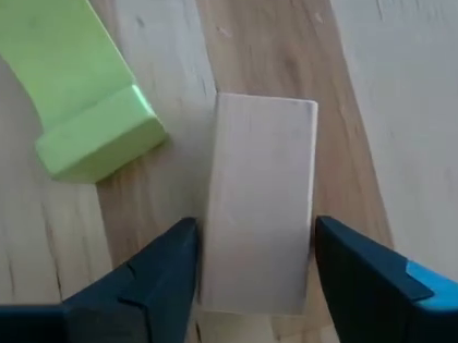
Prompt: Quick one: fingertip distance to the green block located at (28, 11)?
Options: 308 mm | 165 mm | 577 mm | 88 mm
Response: 88 mm

